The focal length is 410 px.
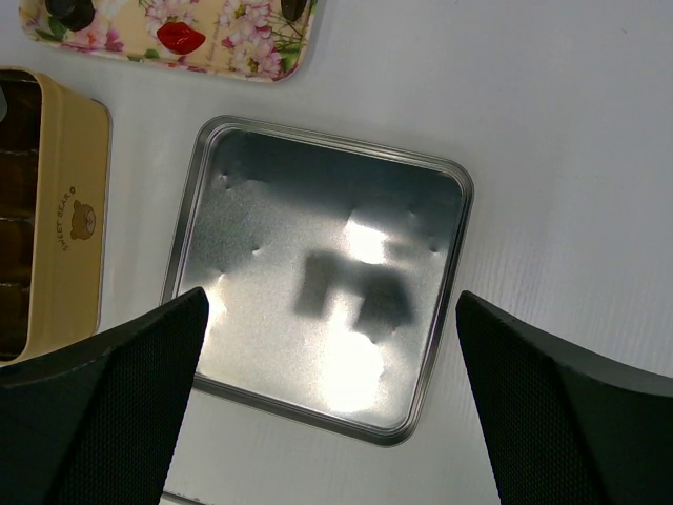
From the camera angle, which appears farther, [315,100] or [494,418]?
[315,100]

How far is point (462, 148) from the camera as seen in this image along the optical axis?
262mm

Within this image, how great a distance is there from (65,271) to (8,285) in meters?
0.03

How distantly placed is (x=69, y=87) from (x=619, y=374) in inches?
14.42

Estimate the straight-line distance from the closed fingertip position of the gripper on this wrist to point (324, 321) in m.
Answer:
0.13

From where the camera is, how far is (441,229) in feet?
0.87

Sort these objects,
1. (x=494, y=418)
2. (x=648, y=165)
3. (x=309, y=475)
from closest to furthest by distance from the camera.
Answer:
(x=494, y=418) → (x=648, y=165) → (x=309, y=475)

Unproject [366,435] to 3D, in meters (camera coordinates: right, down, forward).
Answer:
(0.019, 0.121, 0.272)

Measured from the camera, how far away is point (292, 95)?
0.28 m

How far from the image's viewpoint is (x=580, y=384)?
0.07 m

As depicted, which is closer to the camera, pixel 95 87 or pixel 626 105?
pixel 626 105

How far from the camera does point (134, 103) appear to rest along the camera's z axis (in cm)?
29.4

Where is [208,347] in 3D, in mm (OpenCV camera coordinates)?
(-91, 67, 288)

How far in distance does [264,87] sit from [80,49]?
135 mm

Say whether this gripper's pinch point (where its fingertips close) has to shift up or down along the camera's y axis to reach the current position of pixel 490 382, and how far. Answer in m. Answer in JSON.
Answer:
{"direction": "down", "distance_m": 0.020}

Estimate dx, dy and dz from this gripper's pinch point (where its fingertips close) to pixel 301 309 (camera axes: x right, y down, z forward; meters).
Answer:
(-0.022, 0.021, 0.129)

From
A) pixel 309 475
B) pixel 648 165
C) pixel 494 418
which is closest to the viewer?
pixel 494 418

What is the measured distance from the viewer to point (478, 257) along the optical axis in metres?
0.26

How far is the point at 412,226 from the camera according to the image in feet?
0.87

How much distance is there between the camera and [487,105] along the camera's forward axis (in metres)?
0.26

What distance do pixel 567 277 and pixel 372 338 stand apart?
128 millimetres

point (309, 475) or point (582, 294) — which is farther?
point (309, 475)

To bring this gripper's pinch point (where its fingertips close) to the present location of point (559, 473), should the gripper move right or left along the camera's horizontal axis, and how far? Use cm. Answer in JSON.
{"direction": "right", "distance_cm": 4.7}

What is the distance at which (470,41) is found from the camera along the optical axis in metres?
0.26

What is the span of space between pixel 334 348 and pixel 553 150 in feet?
0.61

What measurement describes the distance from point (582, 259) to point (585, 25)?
144 mm

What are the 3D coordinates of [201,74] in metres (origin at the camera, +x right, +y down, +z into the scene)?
(-0.096, -0.124, 0.286)
